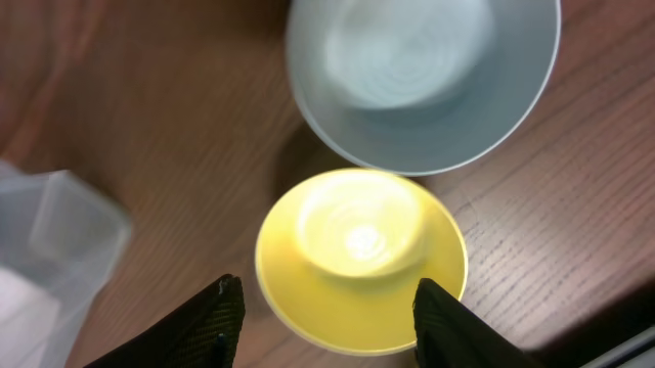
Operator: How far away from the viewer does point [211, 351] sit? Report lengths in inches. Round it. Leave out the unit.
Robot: 3
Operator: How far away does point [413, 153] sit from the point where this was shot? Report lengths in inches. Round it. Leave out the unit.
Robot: 7
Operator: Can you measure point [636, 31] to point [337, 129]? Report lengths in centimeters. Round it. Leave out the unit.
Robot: 16
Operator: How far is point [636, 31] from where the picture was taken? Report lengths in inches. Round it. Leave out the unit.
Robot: 7
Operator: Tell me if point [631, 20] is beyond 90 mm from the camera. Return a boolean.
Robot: True
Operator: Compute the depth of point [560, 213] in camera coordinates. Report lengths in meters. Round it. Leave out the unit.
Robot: 0.21
